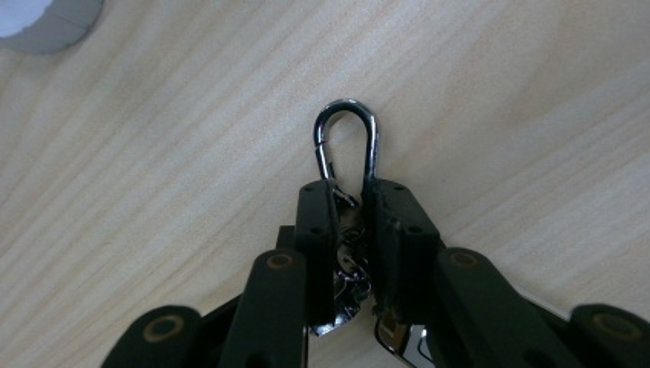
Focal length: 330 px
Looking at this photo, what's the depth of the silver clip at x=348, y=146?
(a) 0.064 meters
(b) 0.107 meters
(b) 0.107 meters
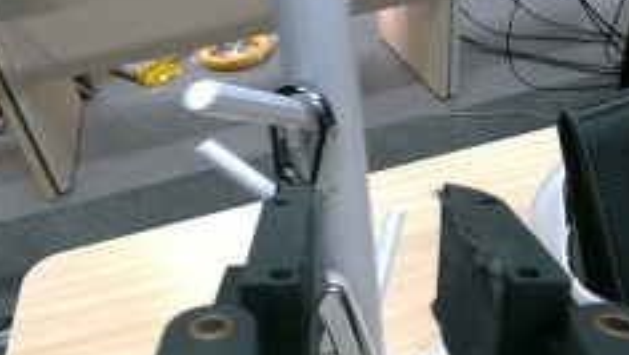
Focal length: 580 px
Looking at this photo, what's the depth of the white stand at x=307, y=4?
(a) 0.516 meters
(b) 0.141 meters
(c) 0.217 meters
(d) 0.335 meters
(b) 0.141 meters
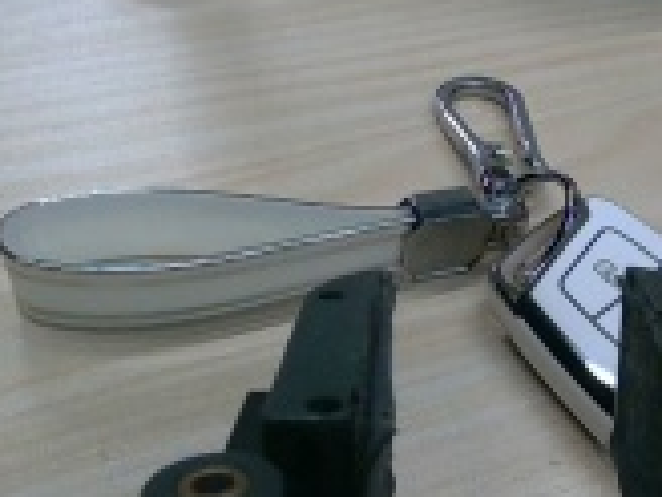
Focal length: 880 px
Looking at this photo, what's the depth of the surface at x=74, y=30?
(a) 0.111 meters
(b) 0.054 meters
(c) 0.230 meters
(c) 0.230 meters
